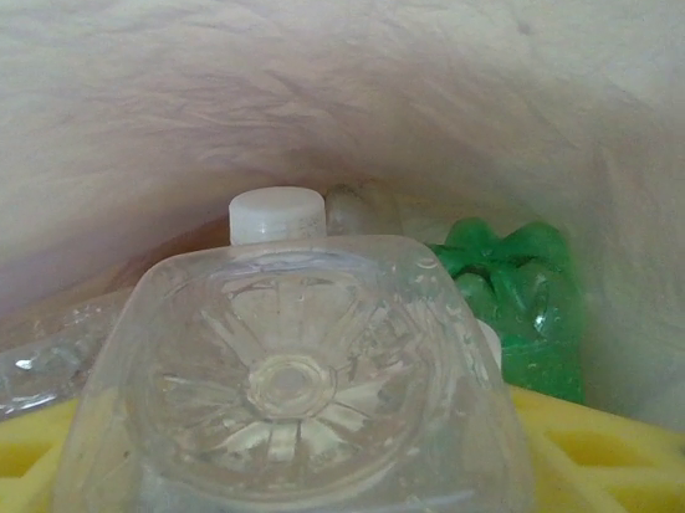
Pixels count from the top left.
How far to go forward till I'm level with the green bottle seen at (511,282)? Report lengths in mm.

76 millimetres more.

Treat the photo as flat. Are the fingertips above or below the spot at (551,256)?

In the photo, the fingertips are below the spot at (551,256).

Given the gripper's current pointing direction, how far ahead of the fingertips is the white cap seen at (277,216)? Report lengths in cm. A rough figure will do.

Something like 4 centimetres.

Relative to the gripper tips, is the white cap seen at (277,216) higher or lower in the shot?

The white cap seen at (277,216) is higher in the shot.

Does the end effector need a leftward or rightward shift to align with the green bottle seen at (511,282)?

It's right for the green bottle seen at (511,282).

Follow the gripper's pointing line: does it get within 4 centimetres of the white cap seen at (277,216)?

Yes

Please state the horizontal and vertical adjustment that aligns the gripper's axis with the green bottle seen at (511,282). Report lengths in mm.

Move the gripper 76 millimetres right and 21 millimetres down.

